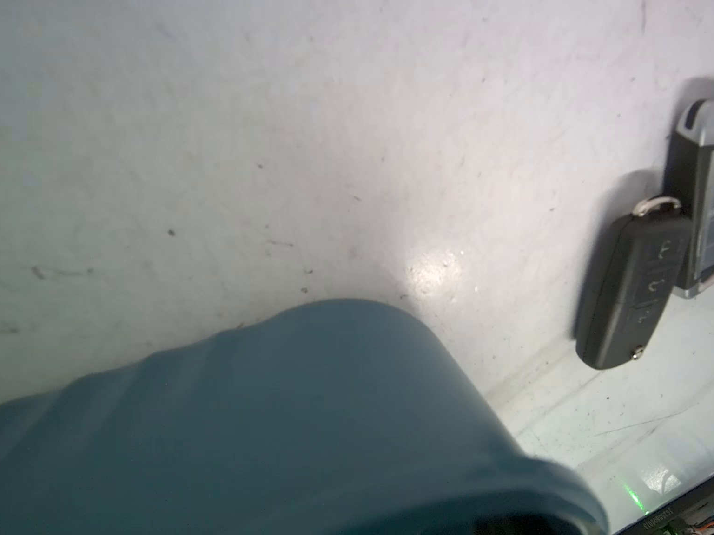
Input: For 'the gripper does not have the car key located at (636, 264) on its ___ side' to be inaccurate in the camera view, which word goes in the blank, left or right?
a. left b. right
Output: b. right
Input: Suppose I mirror this picture across its horizontal axis. Would the car key located at (636, 264) then appear on the right or left?
a. left b. right
Output: b. right
